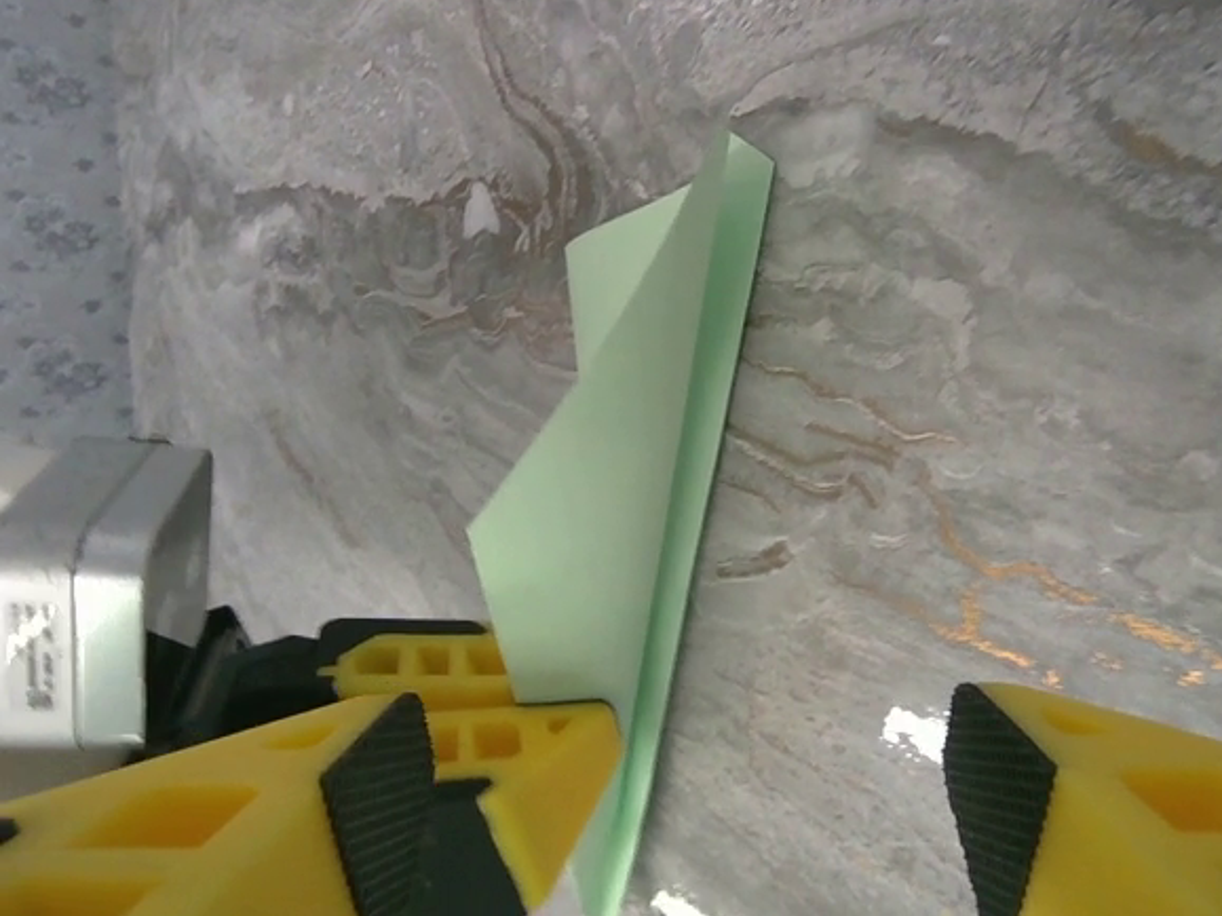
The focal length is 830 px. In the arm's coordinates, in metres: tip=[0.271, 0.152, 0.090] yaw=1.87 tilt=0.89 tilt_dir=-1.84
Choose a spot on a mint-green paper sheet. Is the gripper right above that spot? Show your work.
Mint-green paper sheet: at (583, 541)
Where the gripper would land: (1002, 603)
Gap right in the picture ≈ -0.067 m
Gap up in the picture ≈ 0.010 m
Picture right, in the arm's axes = (cos(yaw), sin(yaw)) = (cos(1.87), sin(1.87)) = (-0.295, 0.956)
Picture up, in the arm's axes = (-sin(yaw), cos(yaw)) = (-0.956, -0.295)
Move = gap right * picture right + gap up * picture up = -0.067 * (-0.295, 0.956) + 0.010 * (-0.956, -0.295) = (0.010, -0.067) m
Target = tip + move = (0.271, 0.152) + (0.010, -0.067) = (0.281, 0.085) m
Length of the move = sqrt(0.010^2 + (-0.067)^2) = 0.068 m
Lined up (within 0.02 m)? 0.068 >= 0.02, so no
